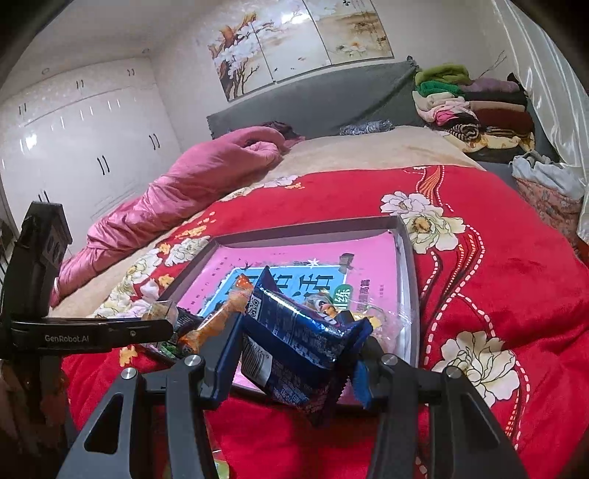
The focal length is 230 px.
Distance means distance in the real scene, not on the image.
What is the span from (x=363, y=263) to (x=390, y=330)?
97 mm

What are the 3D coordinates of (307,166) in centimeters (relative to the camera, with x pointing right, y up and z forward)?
(6.1, 34.5, 80.7)

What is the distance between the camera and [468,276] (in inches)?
6.32

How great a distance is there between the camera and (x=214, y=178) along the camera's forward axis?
30.64 inches

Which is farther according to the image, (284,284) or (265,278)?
(284,284)

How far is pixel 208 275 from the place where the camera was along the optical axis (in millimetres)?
333

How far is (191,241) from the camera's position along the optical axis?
42.5cm

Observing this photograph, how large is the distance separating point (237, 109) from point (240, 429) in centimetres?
255.1

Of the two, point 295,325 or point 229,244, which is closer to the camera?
point 295,325

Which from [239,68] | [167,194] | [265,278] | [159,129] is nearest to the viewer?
[265,278]

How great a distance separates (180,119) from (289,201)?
2849 millimetres

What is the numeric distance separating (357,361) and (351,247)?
211 millimetres

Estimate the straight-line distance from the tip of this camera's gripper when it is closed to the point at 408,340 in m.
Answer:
0.093

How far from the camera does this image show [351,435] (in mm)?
105

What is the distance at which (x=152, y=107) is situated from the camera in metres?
2.046

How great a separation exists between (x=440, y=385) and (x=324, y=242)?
0.842 ft

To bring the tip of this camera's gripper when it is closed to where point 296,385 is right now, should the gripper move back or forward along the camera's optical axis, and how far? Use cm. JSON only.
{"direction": "back", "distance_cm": 4.0}

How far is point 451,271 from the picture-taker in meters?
0.178

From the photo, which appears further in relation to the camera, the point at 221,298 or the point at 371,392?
the point at 221,298

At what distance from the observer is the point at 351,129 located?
5.039 ft

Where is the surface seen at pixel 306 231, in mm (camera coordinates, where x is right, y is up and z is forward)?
(21, 38, 319)

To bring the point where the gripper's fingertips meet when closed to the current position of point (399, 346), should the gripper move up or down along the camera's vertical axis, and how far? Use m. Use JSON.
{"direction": "down", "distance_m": 0.032}

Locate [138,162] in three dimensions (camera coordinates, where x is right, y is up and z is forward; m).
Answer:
(-1.794, 1.118, 2.024)

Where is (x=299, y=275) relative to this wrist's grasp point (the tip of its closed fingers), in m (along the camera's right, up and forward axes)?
(0.008, 0.015, 0.140)

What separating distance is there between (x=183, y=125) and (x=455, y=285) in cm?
317.4

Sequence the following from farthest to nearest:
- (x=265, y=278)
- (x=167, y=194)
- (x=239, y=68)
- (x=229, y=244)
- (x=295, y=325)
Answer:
(x=239, y=68), (x=167, y=194), (x=229, y=244), (x=265, y=278), (x=295, y=325)

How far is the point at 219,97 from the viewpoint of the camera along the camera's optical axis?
2.012 m
